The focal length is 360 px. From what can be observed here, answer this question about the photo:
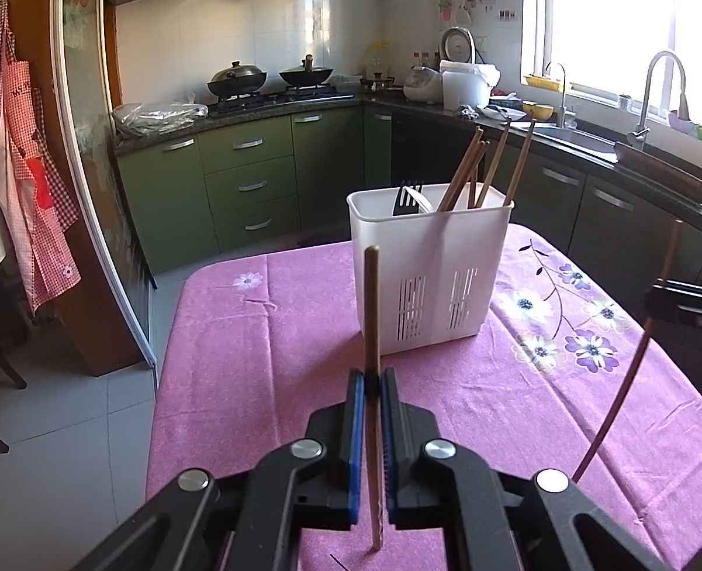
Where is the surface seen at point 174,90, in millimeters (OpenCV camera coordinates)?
(-1038, -1130, 1686)

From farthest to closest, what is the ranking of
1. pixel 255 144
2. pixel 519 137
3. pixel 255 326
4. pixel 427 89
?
pixel 255 144
pixel 427 89
pixel 519 137
pixel 255 326

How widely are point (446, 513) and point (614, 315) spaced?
1.528 ft

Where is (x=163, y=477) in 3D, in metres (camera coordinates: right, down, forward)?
(-0.168, 0.167, 0.253)

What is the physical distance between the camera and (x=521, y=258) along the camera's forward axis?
20.27 inches

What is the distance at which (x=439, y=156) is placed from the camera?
1.361 metres

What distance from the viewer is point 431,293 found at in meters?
0.330

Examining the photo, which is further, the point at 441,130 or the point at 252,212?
the point at 252,212

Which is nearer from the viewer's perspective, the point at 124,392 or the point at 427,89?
the point at 124,392

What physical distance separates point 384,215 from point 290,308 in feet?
0.588

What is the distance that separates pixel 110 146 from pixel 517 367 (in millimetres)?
1812

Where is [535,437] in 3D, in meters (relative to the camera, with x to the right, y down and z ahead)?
(0.165, 0.137, 0.272)

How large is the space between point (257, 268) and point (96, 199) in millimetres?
972

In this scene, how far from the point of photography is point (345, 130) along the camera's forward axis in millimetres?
1785

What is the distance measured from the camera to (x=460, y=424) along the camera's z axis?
0.964ft

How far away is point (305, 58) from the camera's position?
1551 mm

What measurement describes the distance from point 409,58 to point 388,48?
240mm

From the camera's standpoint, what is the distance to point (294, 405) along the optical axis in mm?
323

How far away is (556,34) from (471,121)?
2.855ft

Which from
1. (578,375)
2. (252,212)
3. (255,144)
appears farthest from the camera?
(252,212)

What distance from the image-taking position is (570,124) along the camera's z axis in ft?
3.898

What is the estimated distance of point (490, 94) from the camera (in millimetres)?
1388

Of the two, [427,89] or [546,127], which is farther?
[427,89]
